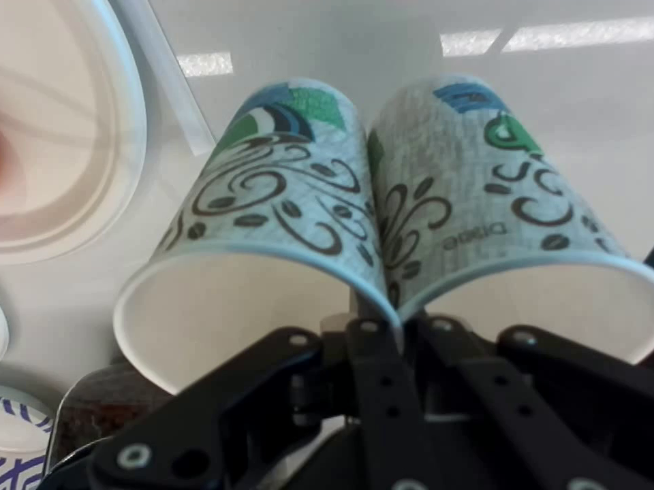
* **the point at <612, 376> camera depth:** 0.11 m
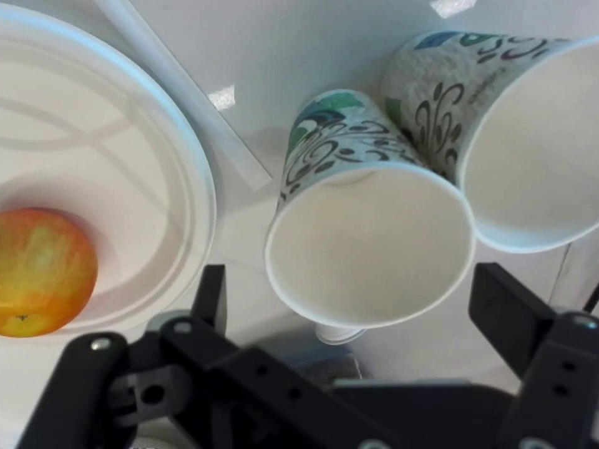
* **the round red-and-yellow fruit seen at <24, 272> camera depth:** 0.24 m
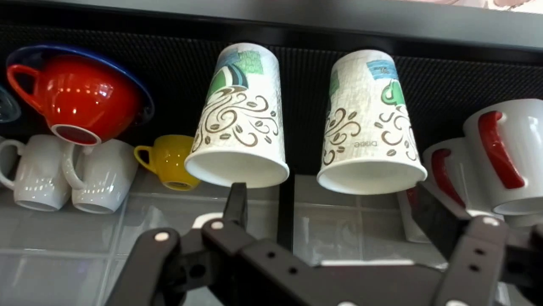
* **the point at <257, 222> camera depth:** 0.51 m
